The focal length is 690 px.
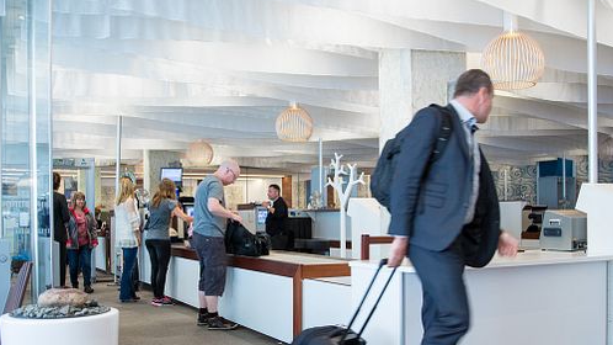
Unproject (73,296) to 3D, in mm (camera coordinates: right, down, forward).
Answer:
(-1023, 543, 3028)

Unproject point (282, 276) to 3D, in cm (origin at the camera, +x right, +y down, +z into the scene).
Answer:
(-19, 82, 542)

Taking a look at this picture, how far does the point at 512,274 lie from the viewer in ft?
13.4

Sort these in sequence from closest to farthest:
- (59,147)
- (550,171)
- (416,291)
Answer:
(416,291)
(59,147)
(550,171)

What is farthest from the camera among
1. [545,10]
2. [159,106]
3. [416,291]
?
[159,106]

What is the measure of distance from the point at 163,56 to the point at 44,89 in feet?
10.4

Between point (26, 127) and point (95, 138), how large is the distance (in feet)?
40.1

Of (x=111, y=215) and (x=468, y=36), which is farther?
(x=111, y=215)

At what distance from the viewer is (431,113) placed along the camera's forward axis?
3.13 meters

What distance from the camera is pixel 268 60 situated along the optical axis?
8.46 meters

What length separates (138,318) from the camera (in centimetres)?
697

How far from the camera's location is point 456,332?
9.88ft

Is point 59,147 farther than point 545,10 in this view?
Yes

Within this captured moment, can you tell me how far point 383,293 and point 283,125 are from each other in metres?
6.85

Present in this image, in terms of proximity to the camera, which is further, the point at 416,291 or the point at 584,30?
the point at 584,30

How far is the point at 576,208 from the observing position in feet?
17.1

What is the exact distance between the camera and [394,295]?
3.82 meters

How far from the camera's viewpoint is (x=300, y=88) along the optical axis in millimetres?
10638

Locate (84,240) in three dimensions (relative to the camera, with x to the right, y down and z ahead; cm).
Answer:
(-292, 90, 908)

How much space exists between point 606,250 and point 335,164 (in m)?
4.56

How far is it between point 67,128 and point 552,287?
13.0 meters

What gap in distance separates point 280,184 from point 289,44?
2159cm

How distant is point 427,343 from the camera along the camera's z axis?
3.08 m
